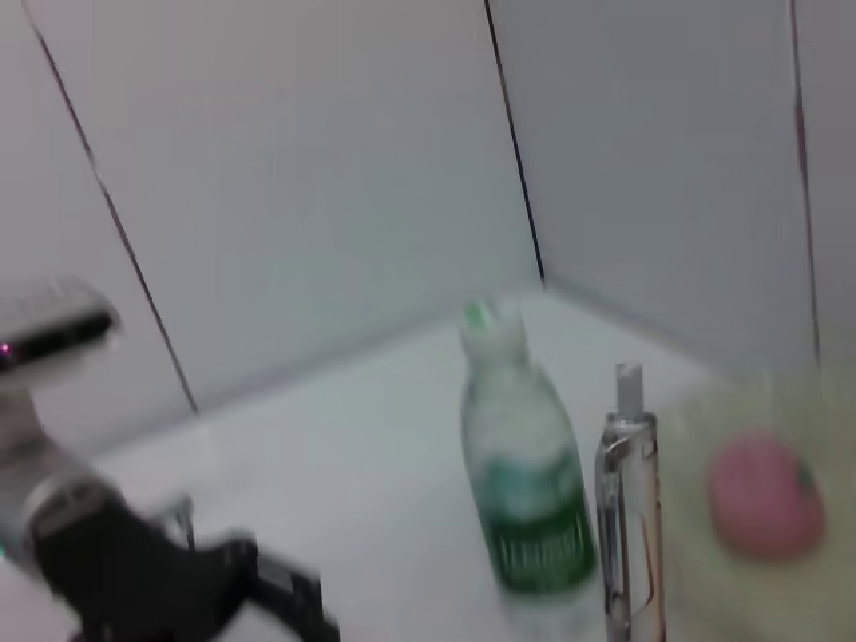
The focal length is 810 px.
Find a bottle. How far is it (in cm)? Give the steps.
Pixel: (522, 458)
Endpoints: (470, 481), (578, 459)
Span in pixels = sqrt((578 - 470)^2 + (481 - 459)^2) = 110 px
Physical span ≈ 5.7 cm
Distance from the camera = focal length * physical span / span in pixels = 810 * 5.7 / 110 = 42.0 cm
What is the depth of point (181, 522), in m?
0.630
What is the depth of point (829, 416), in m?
0.505
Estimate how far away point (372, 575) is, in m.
0.525
